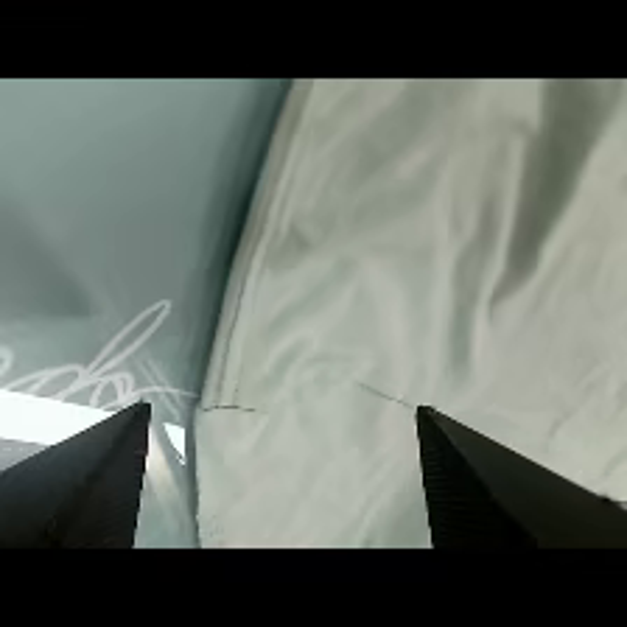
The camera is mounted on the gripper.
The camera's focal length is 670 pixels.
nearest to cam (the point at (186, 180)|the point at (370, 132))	point at (186, 180)
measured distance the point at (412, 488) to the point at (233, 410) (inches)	6.3
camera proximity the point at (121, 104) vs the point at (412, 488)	point at (121, 104)
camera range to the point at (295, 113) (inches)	7.0
